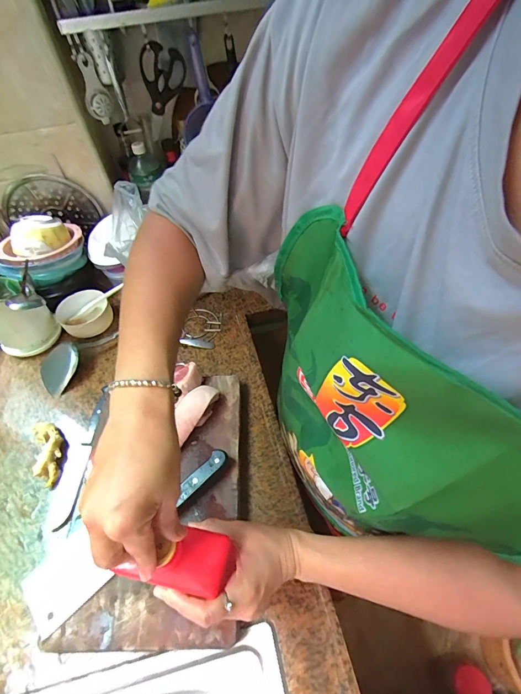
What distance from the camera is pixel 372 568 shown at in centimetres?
33.2

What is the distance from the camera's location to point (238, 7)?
0.712 meters

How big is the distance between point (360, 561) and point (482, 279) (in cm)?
30.3

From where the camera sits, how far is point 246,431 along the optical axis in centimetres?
59.8

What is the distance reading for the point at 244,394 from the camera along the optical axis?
0.636 meters

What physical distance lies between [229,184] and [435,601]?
0.402 m

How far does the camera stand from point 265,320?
78.1 cm

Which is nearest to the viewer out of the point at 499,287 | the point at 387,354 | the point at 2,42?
the point at 499,287

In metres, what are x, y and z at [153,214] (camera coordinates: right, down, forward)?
(-0.107, -0.133, 0.343)

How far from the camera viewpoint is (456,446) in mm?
208

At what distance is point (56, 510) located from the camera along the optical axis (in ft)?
1.718

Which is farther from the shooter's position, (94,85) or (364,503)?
(94,85)

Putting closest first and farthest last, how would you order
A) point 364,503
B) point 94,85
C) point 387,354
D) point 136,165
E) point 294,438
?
1. point 387,354
2. point 364,503
3. point 294,438
4. point 94,85
5. point 136,165

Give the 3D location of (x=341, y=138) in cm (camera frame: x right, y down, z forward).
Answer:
(5.0, -13.0, 21.3)

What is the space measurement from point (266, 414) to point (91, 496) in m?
0.384

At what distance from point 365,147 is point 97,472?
0.282 metres

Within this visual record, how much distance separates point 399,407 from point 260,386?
43.0 cm

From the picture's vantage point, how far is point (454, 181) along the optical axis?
0.524ft

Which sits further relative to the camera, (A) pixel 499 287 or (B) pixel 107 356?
(B) pixel 107 356

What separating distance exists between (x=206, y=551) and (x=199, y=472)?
171mm

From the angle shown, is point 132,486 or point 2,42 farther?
point 2,42

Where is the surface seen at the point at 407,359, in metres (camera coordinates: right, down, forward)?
(0.079, 0.007, 0.184)

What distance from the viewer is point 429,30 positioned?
0.170m
